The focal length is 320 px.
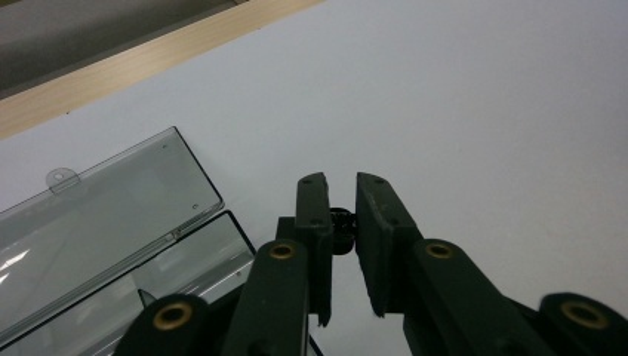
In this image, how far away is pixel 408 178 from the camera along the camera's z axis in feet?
0.755

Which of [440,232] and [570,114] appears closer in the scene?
[440,232]

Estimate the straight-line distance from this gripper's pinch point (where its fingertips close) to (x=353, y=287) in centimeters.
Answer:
10.0

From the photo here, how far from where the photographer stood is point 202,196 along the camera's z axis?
0.233 metres

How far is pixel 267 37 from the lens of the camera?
0.332 metres

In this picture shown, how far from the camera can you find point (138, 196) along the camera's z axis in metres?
0.236

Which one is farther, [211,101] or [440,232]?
[211,101]

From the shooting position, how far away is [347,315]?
186mm

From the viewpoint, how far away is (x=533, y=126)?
0.827 feet

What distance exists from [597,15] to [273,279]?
451 millimetres

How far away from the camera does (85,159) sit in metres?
0.262

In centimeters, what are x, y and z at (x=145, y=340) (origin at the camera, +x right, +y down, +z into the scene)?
(-2.7, 2.6, 5.2)

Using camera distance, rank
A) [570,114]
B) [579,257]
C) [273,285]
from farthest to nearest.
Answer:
1. [570,114]
2. [579,257]
3. [273,285]

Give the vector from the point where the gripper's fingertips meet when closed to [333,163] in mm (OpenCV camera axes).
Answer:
(5, -18, 128)

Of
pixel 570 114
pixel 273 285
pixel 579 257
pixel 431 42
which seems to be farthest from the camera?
pixel 431 42

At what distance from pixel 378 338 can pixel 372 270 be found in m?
0.118

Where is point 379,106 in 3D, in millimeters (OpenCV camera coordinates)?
(56, -61, 272)

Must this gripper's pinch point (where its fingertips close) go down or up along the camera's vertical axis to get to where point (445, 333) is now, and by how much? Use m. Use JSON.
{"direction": "down", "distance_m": 0.019}

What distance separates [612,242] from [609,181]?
0.048 meters

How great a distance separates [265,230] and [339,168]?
70 millimetres

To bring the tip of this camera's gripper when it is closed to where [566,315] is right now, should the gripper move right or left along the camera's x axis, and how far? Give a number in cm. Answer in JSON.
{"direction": "right", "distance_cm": 3.4}

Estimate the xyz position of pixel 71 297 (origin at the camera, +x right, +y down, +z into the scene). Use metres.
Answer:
(-0.133, 0.065, 0.175)

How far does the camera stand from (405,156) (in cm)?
24.1

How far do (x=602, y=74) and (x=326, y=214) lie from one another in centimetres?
33.8

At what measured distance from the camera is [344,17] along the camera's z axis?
13.77 inches

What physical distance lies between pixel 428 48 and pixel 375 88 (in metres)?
0.083

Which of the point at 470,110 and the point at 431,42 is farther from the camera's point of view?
the point at 431,42
